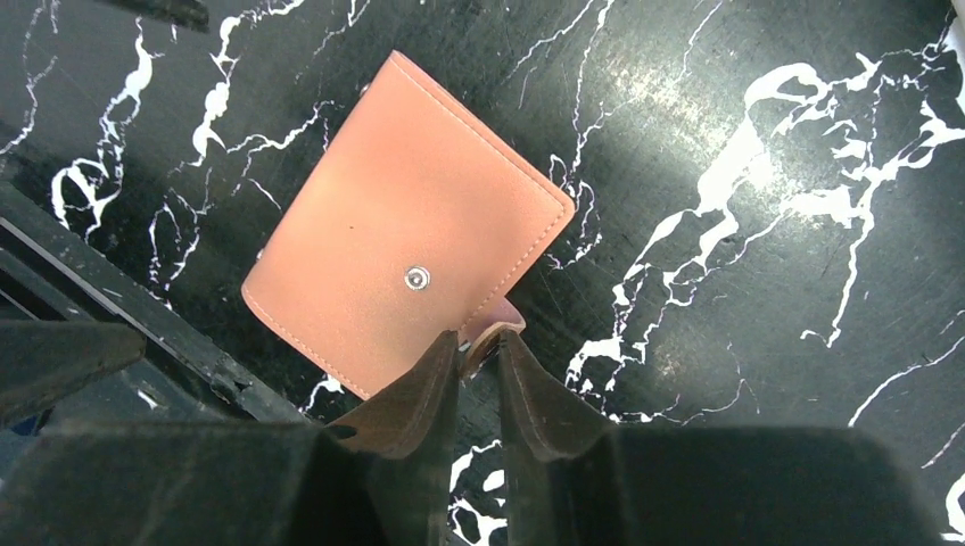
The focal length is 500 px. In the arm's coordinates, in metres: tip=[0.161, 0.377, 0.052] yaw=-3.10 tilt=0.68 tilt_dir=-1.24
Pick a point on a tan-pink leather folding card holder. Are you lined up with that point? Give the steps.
Tan-pink leather folding card holder: pixel (423, 218)
Spot straight below the gripper: (488, 323)
Error right in the picture ≈ -0.022 m
Error up in the picture ≈ 0.035 m
Picture right, in the arm's axes = (cos(yaw), sin(yaw)) = (cos(-3.10), sin(-3.10)) = (-0.999, -0.042)
Picture up, in the arm's axes = (-sin(yaw), cos(yaw)) = (0.042, -0.999)
Move = error right × picture right + error up × picture up = -0.022 × (-0.999, -0.042) + 0.035 × (0.042, -0.999) = (0.023, -0.034) m
Target = tip + move = (0.161, 0.377) + (0.023, -0.034) = (0.184, 0.343) m
Length of the move = √(0.023² + (-0.034)²) = 0.041 m
Lined up (within 0.02 m)? 0.041 ≥ 0.02, so no
